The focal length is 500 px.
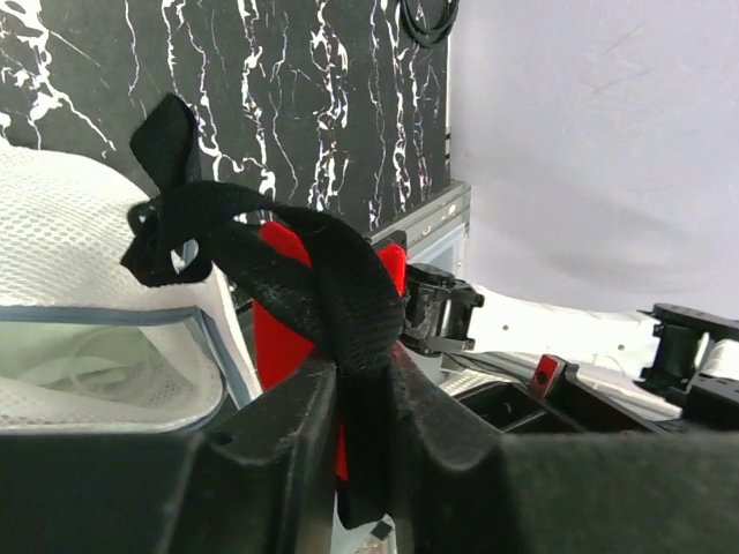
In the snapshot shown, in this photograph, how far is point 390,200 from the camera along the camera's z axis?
0.618 metres

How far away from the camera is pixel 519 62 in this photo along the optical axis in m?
0.654

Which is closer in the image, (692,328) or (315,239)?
(315,239)

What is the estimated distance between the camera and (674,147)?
58.5 centimetres

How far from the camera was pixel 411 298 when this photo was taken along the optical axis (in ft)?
1.651

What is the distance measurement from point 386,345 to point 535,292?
715 mm

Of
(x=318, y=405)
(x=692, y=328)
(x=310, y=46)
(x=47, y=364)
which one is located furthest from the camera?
(x=692, y=328)

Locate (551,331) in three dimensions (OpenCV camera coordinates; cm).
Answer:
(18.2, 5.5, 49.7)

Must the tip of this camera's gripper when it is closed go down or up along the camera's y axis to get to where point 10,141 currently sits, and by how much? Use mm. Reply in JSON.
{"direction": "up", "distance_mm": 95}

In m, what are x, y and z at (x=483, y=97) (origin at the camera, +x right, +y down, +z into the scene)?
(0.161, -0.253, 0.705)

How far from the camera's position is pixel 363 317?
12.4cm

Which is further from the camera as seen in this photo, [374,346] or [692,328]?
[692,328]

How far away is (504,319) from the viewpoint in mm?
498

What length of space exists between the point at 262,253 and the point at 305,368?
0.041 meters

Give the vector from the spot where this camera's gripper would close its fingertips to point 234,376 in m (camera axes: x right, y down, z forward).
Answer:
(-0.075, 0.039, 0.138)

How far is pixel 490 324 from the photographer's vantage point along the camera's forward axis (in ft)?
1.634

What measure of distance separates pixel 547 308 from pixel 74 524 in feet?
1.705

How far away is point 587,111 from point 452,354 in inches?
14.35

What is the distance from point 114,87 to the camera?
31.7 cm

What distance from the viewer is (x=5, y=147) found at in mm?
276

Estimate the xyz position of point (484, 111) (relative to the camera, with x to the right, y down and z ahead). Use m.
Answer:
(0.164, -0.236, 0.712)

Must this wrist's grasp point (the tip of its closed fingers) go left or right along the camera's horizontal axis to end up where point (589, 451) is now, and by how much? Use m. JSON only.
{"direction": "right", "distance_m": 0.017}

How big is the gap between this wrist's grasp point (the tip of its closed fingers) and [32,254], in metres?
0.146

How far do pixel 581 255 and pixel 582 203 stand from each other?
0.257 ft

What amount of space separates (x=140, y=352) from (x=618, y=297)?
63.0 centimetres

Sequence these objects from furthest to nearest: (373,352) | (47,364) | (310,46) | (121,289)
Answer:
(310,46)
(47,364)
(121,289)
(373,352)

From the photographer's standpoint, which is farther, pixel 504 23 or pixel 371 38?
pixel 504 23
